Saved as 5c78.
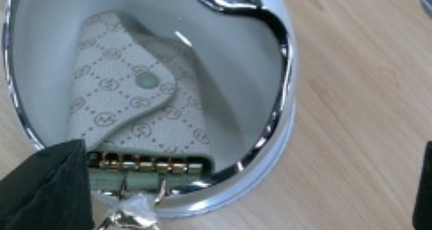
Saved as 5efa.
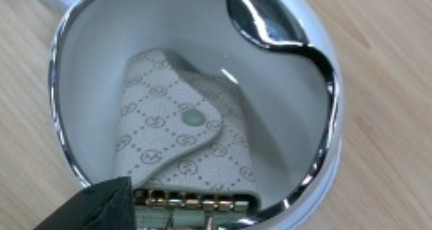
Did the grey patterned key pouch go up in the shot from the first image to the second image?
no

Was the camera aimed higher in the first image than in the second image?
no

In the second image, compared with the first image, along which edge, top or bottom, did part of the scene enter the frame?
top

